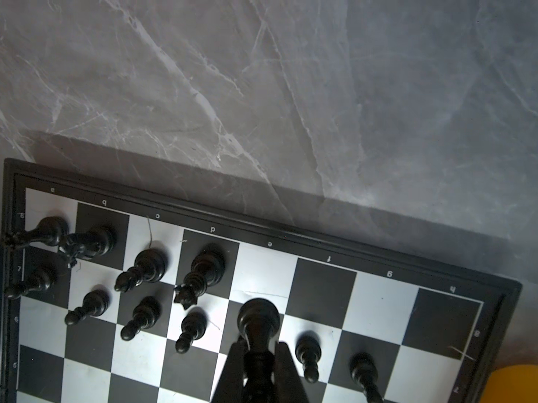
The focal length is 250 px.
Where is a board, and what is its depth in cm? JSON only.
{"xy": [86, 385], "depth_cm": 17.6}
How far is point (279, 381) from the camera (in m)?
0.072
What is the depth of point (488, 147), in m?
0.148
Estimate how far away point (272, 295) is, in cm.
15.2
